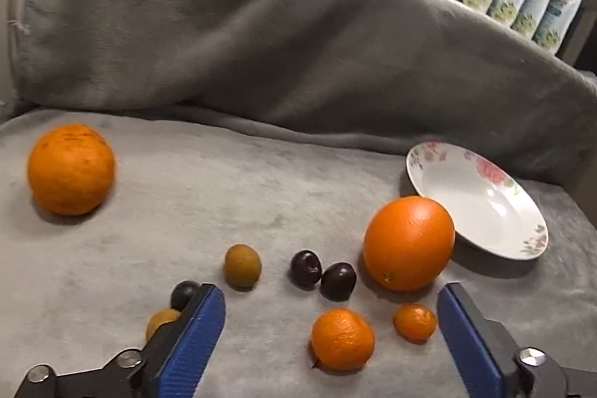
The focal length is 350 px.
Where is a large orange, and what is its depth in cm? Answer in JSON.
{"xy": [409, 237], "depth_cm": 22.4}
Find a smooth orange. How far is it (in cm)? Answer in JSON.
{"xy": [344, 341], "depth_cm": 17.7}
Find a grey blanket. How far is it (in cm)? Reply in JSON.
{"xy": [250, 23], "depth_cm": 27.5}
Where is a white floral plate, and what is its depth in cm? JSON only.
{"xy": [494, 211], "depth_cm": 37.0}
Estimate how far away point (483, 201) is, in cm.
37.9
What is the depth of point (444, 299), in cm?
10.9
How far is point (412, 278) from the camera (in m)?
0.227
